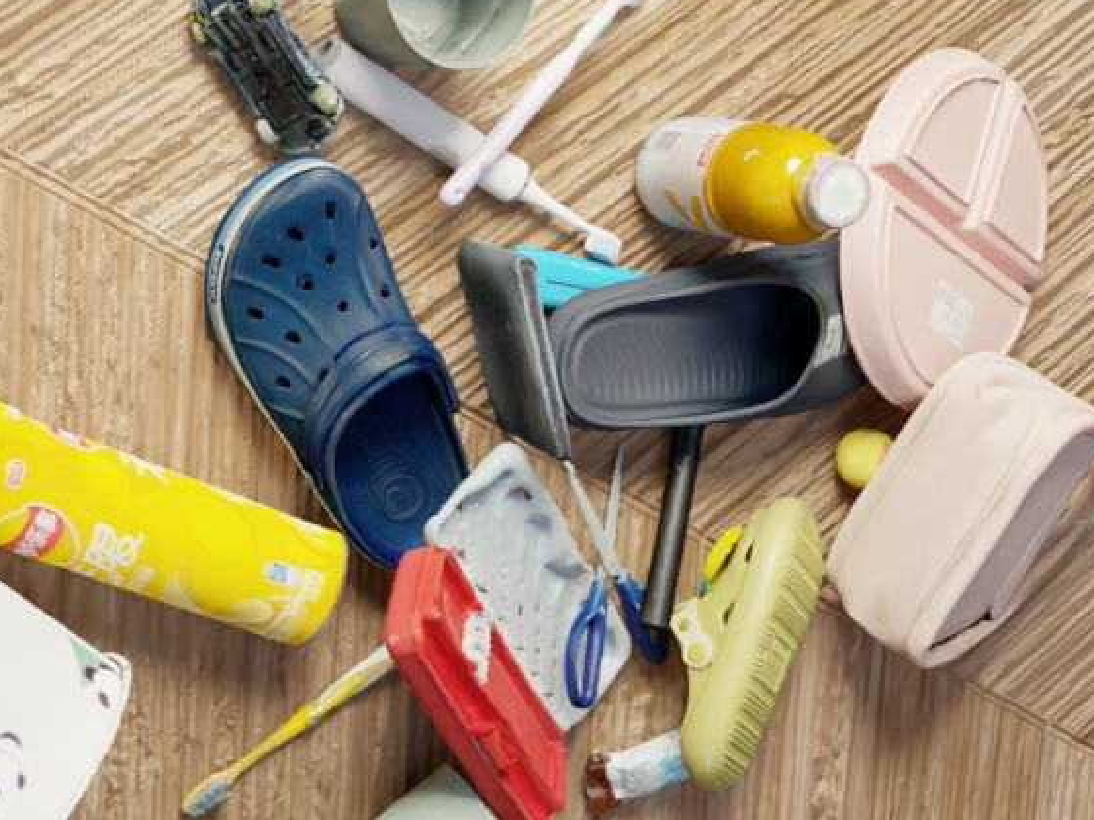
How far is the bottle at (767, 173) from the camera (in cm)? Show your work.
Opposite edges: (635, 169), (870, 192)
Actual size across the view ≈ 13.4 cm
Size in pixels = √((870 − 635)² + (192 − 169)²) = 236 px
Focal length ≈ 1800 px
Depth = focal length × actual size ÷ size in pixels = 1800 × 13.4 ÷ 236 = 102.2 cm
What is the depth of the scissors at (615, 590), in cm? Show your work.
Opposite edges: (617, 448), (666, 657)
Actual size across the view ≈ 13.0 cm
Size in pixels = √((666 − 617)² + (657 − 448)²) = 215 px
Depth = focal length × actual size ÷ size in pixels = 1800 × 13.0 ÷ 215 = 108.8 cm
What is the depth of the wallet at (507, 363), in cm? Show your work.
Opposite edges: (490, 244), (539, 451)
Actual size across the view ≈ 12.1 cm
Size in pixels = √((539 − 490)² + (451 − 244)²) = 213 px
Depth = focal length × actual size ÷ size in pixels = 1800 × 12.1 ÷ 213 = 102.3 cm
